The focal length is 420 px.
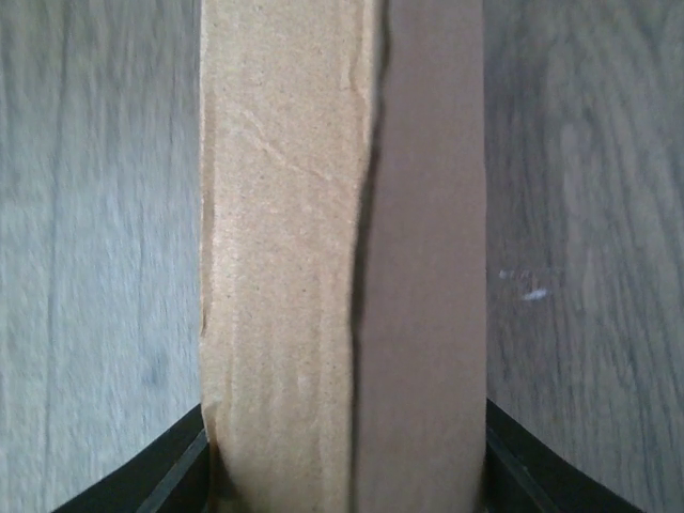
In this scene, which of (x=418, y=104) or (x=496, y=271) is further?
(x=496, y=271)

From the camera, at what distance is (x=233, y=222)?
6.9 cm

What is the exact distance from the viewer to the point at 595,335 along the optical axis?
191mm

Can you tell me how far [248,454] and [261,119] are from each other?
2.13 inches

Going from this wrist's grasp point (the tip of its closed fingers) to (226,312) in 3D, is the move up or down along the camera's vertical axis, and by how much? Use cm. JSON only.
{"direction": "up", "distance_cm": 2.5}

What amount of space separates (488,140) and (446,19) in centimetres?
14.0

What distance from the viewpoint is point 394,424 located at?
0.065 m

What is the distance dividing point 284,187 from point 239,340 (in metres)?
0.026

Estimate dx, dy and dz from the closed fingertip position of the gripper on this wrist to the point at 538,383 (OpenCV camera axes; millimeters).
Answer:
(88, 23, 92)

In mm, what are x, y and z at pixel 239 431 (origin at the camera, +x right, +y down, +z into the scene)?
(-16, 28, 66)

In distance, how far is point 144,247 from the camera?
0.190 meters

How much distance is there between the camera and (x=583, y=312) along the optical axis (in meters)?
0.192

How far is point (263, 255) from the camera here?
6.7 cm

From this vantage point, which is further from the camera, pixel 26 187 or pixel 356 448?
pixel 26 187

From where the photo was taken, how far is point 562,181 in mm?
200

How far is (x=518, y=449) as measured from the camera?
0.061 m

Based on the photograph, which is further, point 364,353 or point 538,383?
point 538,383

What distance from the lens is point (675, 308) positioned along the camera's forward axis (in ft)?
0.635

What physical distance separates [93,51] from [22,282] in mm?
115

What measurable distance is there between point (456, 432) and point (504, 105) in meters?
0.182

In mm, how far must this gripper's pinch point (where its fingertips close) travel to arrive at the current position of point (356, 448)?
33

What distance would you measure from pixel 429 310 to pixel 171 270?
0.151 metres

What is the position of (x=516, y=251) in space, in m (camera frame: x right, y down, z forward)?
(0.083, -0.002, 0.195)

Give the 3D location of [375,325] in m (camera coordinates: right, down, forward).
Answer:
(0.006, 0.011, 0.065)

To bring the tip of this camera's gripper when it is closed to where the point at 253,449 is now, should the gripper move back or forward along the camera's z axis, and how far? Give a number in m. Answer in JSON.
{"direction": "back", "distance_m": 0.030}
